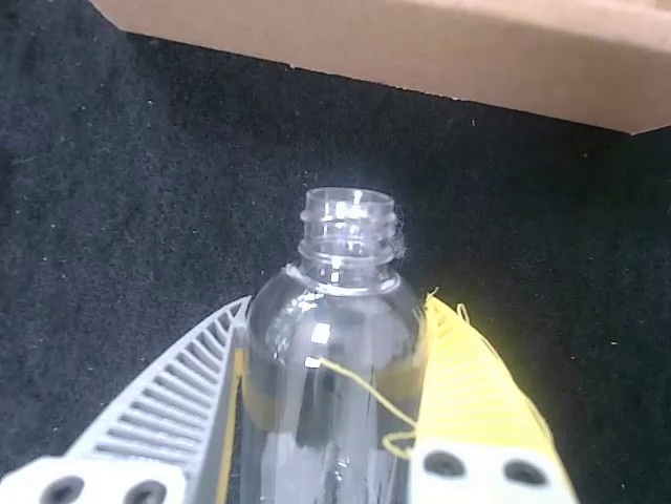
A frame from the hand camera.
### How far does the camera sit from pixel (541, 160)? A rough figure will do.
16 cm.

### How far does the camera sit from pixel (580, 191)? A rough figure will do.
15 cm.

### How far does the camera sit from the box wall near (420, 42)? A rough figure will do.
12 cm.

### How far does the camera sit from pixel (482, 307)? A rough figure will do.
15 cm.

